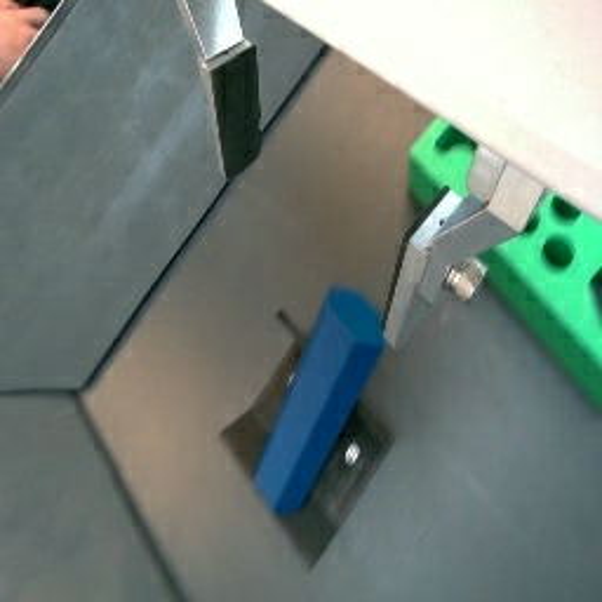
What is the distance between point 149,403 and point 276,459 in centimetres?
19.0

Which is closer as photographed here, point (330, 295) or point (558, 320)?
point (330, 295)

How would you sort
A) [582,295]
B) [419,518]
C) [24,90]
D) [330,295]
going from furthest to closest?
[24,90]
[419,518]
[582,295]
[330,295]

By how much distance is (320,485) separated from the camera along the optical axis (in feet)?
1.111

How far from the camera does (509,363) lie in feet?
1.066

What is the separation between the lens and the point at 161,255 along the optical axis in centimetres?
43.4

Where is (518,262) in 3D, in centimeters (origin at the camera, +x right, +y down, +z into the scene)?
(18.1, -2.3, 29.4)

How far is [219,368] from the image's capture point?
400 mm

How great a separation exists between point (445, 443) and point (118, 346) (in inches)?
14.53

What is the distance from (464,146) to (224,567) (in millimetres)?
388

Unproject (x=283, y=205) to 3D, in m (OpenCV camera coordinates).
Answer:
(-0.013, -0.082, 0.422)

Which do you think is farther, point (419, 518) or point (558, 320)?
point (419, 518)

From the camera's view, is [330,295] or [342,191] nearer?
[330,295]

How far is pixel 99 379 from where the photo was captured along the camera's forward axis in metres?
0.438

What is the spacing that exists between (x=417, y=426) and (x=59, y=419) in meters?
0.391

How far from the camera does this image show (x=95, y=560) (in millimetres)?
349

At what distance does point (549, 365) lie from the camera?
0.316m

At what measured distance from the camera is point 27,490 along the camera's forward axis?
368 millimetres

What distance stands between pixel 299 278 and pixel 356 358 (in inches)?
6.47

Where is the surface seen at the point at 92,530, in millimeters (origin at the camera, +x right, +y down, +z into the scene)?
(-201, 172, 363)

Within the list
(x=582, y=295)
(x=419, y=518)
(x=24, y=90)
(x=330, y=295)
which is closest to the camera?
(x=330, y=295)

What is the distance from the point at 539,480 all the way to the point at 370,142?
0.293 m

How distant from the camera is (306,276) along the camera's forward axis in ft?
1.297
